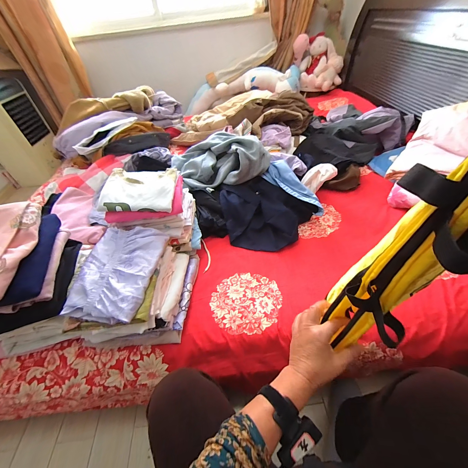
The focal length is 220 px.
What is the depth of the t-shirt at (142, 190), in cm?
67.6
